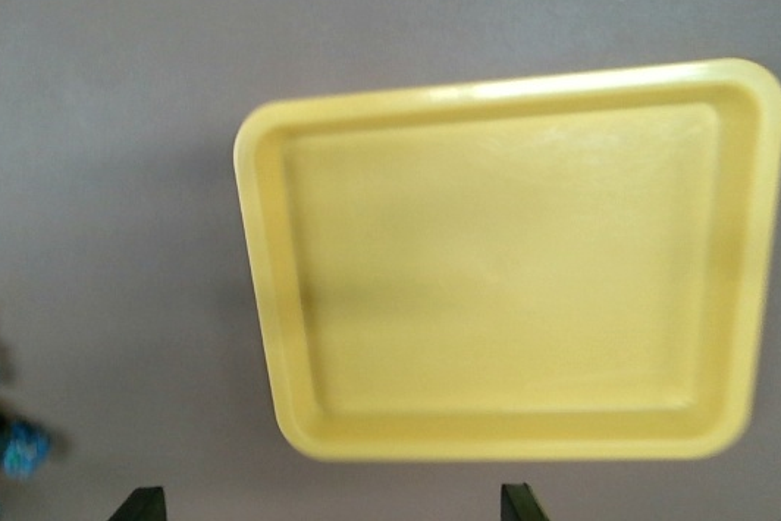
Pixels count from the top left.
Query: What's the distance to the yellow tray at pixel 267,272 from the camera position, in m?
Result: 0.398
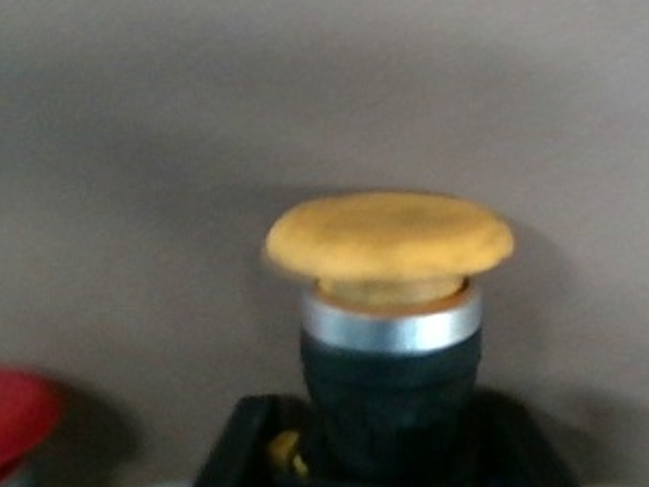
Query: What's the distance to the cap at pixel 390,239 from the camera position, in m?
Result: 0.131
